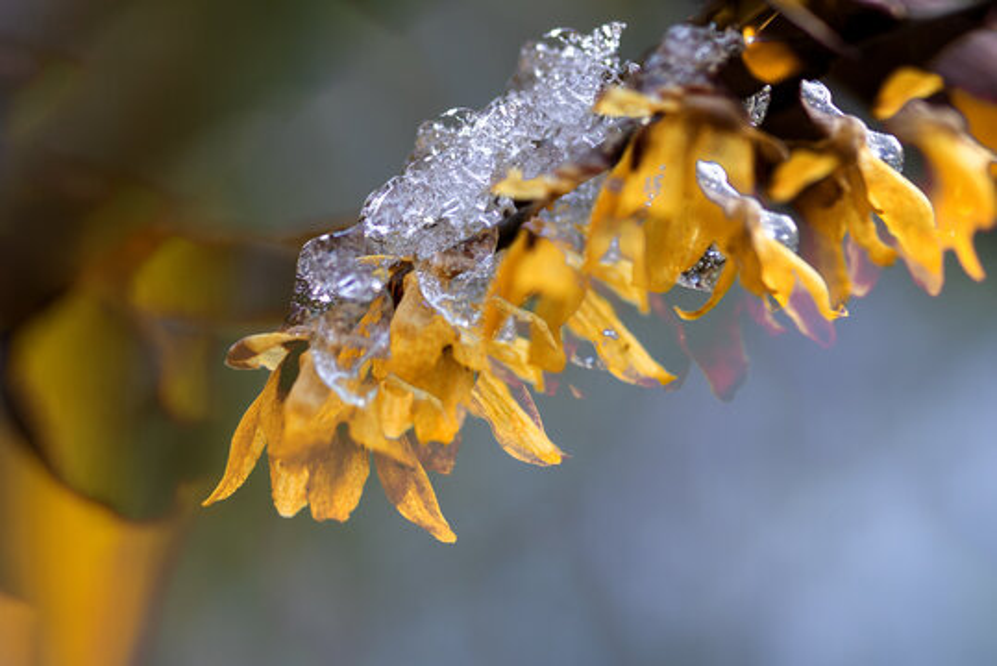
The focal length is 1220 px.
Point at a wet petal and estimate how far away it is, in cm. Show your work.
Position in the image: (905, 217)
Opposite edges: (864, 148), (940, 289)
Size in pixels = sqrt((940 - 864)**2 + (289 - 148)**2) = 160 px
Physical size ~ 1.2 cm
Distance = focal length * physical size / size in pixels = 1220 * 1.2 / 160 = 9.2 cm
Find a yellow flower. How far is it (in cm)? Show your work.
Position in the image: (380, 422)
Opposite edges: (232, 441), (528, 407)
Size in pixels = sqrt((528 - 232)**2 + (441 - 407)**2) = 298 px
Physical size ~ 2.4 cm
Distance = focal length * physical size / size in pixels = 1220 * 2.4 / 298 = 9.8 cm
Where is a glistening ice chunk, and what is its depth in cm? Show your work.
Position in the image: (498, 145)
Opposite edges: (378, 243), (622, 30)
Size in pixels = sqrt((622 - 378)**2 + (243 - 30)**2) = 324 px
Physical size ~ 2.6 cm
Distance = focal length * physical size / size in pixels = 1220 * 2.6 / 324 = 9.8 cm
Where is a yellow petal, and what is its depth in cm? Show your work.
Position in the image: (960, 189)
Opposite edges: (947, 126), (979, 280)
Size in pixels = sqrt((979 - 947)**2 + (280 - 126)**2) = 157 px
Physical size ~ 1.1 cm
Distance = focal length * physical size / size in pixels = 1220 * 1.1 / 157 = 8.5 cm
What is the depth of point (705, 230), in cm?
9.0
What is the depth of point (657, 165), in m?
0.086
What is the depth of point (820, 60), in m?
0.080
